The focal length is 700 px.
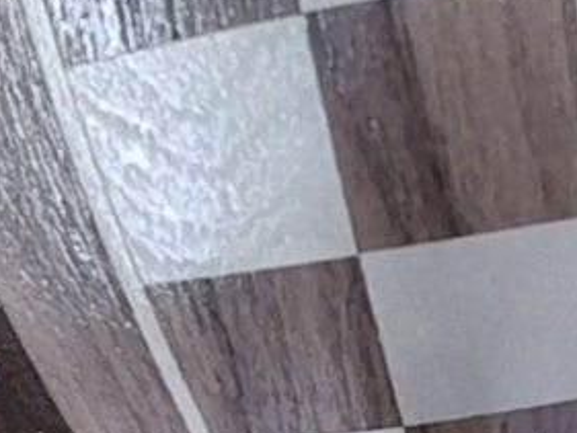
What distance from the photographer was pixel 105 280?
94 millimetres

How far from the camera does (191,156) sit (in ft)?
0.273

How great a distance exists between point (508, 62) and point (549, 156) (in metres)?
0.013

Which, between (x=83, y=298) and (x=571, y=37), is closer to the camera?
(x=571, y=37)

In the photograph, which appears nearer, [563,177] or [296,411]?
[563,177]

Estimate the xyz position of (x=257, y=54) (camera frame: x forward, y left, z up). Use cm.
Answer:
(7.6, 0.4, 1.8)

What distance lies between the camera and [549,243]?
0.268 feet

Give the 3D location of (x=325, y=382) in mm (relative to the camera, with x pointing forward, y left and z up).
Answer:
(97, -5, -23)

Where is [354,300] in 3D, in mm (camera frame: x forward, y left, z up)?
(89, -8, -11)

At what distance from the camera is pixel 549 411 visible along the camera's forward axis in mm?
94

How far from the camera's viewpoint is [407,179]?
8.0cm

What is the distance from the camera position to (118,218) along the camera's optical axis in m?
0.089

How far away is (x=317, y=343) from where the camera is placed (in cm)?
9.4

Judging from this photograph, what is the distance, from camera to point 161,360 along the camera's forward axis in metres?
0.099

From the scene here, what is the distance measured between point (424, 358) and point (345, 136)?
0.034 m

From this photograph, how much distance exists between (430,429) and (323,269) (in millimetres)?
32

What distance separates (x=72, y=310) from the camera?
0.098m

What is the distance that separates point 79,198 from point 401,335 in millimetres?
46

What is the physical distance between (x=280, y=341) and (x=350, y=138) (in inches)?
1.23

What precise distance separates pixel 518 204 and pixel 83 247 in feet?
0.186

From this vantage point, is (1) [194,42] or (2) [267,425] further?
(2) [267,425]
